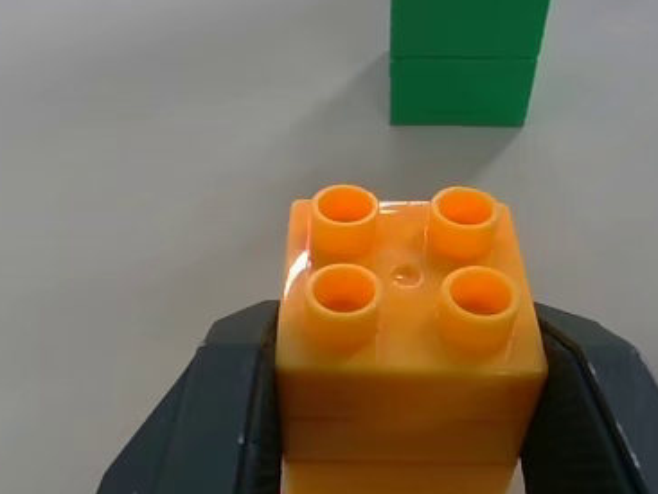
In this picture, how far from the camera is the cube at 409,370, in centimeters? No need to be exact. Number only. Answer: 8
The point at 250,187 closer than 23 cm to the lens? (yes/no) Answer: yes
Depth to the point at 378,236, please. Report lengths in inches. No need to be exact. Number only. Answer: 4
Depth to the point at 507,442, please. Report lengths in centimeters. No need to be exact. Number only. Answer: 9
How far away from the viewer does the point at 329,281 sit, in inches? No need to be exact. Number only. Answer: 3
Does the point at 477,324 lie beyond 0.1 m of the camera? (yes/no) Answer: no
